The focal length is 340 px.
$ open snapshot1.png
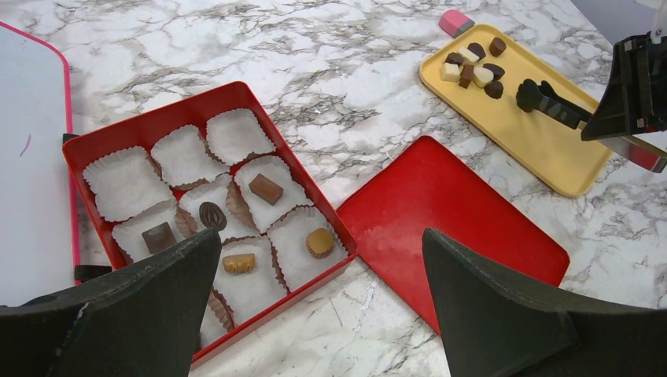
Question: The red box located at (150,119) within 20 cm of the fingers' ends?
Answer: no

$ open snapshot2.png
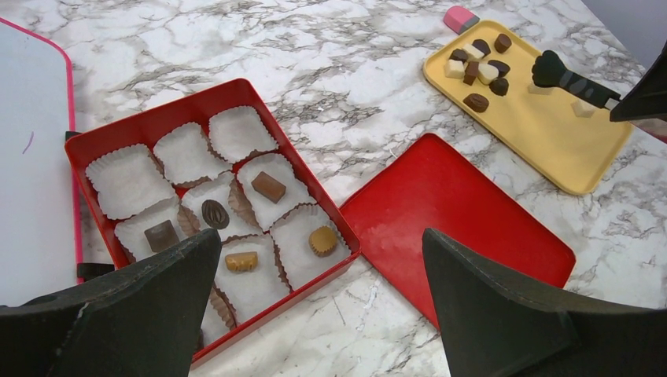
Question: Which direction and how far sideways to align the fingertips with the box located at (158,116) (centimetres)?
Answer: left by 18.8 cm

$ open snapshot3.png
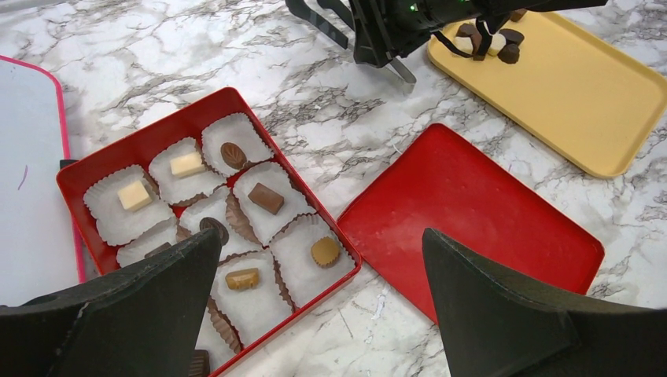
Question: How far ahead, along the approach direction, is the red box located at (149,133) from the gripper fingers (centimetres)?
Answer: approx. 20.4 cm

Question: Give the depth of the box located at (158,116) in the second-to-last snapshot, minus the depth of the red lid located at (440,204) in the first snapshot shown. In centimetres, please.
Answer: -6.5 cm

